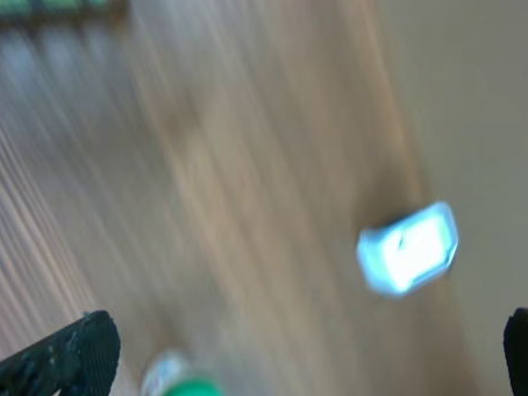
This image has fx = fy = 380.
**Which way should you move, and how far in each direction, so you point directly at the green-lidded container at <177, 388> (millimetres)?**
133 mm to the left, 253 mm down

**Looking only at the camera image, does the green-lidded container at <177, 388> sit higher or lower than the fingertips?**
lower

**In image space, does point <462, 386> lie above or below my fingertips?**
below

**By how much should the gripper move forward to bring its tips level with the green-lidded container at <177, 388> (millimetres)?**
174 mm

